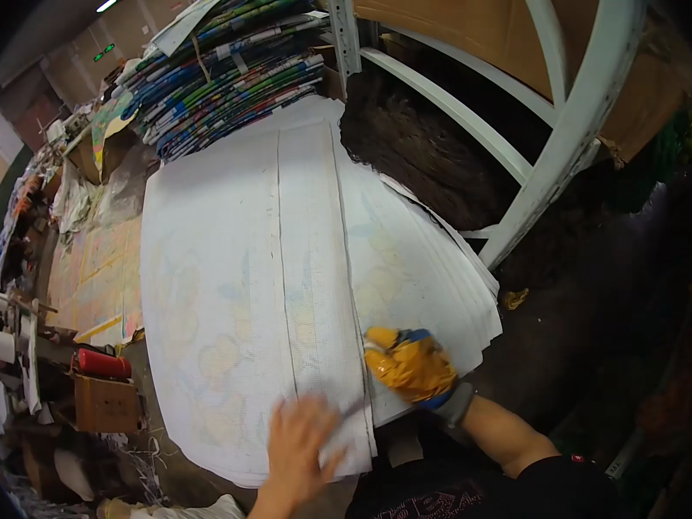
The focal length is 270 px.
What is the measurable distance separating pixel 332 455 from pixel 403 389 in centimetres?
10.9

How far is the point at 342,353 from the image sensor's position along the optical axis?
1.174 feet

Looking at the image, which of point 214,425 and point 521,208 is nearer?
point 521,208

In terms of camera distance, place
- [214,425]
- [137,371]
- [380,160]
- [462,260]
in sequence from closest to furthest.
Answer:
1. [214,425]
2. [462,260]
3. [380,160]
4. [137,371]

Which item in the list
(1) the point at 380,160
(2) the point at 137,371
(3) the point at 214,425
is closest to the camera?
(3) the point at 214,425

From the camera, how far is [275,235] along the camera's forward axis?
434mm

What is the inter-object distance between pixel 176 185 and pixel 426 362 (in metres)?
0.620

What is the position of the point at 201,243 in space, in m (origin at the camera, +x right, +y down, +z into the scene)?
(-0.264, -0.032, 0.438)

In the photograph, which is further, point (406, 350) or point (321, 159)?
point (321, 159)

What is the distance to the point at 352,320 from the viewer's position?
0.378 m

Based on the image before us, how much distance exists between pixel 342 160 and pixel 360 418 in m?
0.461

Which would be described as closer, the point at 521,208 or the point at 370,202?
the point at 521,208

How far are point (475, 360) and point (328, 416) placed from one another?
0.846 ft

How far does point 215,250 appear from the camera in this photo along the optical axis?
0.431m

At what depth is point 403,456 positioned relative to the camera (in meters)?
0.800

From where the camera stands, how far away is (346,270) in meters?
0.414

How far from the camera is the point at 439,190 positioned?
1.324 feet

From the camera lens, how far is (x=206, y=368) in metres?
0.351

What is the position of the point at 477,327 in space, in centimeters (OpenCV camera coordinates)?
(20.8, 10.7, 37.6)

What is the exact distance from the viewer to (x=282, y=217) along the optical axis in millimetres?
450

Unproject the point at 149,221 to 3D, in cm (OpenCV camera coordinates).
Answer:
(-46.2, -9.5, 49.9)

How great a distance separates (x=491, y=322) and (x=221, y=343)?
1.427ft

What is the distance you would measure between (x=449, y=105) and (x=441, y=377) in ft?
1.190
